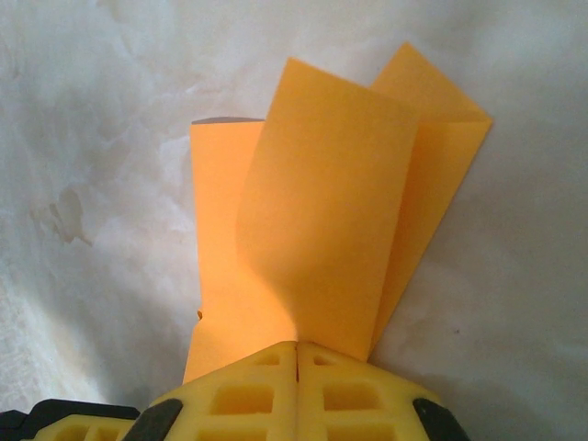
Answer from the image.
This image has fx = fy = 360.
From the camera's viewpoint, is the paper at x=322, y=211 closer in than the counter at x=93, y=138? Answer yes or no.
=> yes
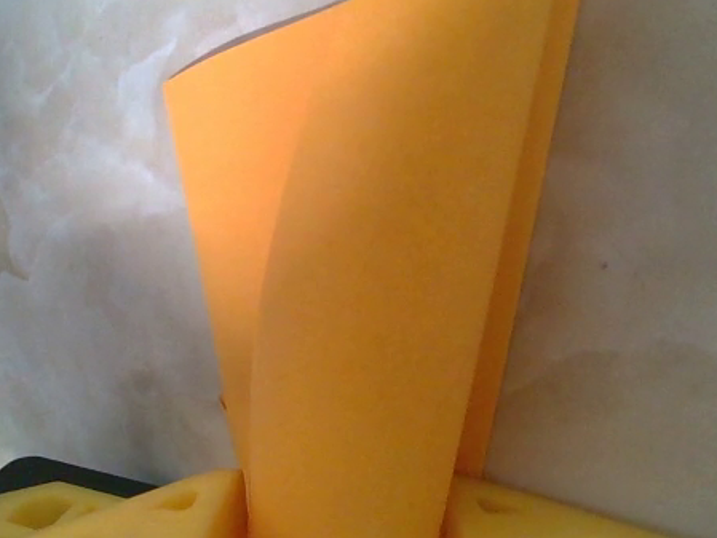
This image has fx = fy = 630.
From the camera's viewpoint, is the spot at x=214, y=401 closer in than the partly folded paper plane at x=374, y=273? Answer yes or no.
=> no
